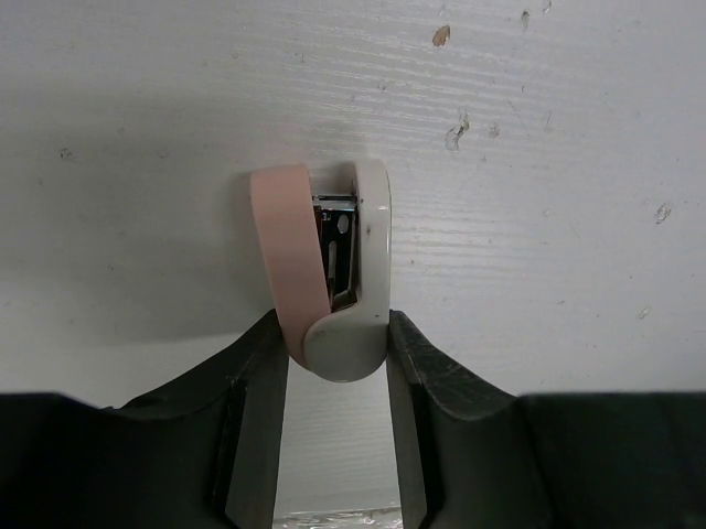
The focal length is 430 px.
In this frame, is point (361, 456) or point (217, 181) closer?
point (217, 181)

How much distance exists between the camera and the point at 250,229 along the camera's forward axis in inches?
5.28

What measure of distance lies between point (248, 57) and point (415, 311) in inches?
3.89

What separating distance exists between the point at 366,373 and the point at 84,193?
98 mm

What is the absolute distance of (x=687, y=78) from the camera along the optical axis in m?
0.136

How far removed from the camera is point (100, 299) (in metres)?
0.136

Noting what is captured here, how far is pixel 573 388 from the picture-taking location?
0.196 metres

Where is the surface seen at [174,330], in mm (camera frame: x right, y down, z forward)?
(-61, 20, 146)

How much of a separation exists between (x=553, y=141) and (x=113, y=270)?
145 mm

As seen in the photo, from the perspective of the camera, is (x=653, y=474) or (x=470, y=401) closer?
(x=653, y=474)

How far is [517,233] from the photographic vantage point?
5.98 inches

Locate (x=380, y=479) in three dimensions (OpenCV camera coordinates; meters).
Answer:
(0.011, 0.098, 0.202)

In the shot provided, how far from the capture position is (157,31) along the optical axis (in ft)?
0.347

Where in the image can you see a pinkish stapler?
(320, 265)

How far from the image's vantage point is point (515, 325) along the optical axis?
0.172m

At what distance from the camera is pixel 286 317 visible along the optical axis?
123 mm

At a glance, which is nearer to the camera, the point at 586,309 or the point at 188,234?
the point at 188,234
